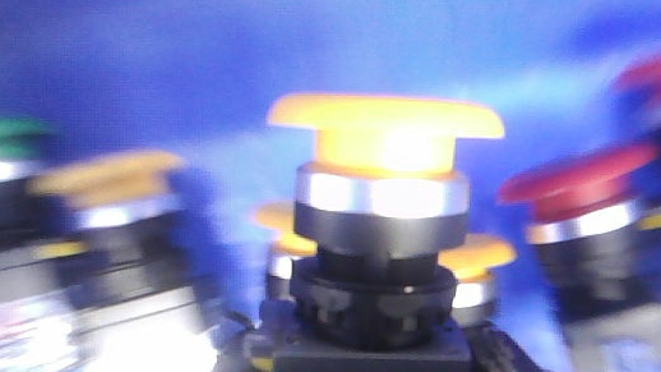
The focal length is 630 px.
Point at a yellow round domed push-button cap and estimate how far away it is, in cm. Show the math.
Position in the image: (370, 133)
Edge pixels: (384, 176), (386, 97)
Span in the image = sqrt((386 - 384)^2 + (176 - 97)^2) = 79 px
Real span ≈ 1.3 cm
Depth = focal length * real span / span in the image = 630 * 1.3 / 79 = 10.4 cm
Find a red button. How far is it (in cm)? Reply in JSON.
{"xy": [574, 187], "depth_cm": 17.7}
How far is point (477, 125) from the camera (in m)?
0.106
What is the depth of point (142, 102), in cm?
22.3
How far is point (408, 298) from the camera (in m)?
0.103
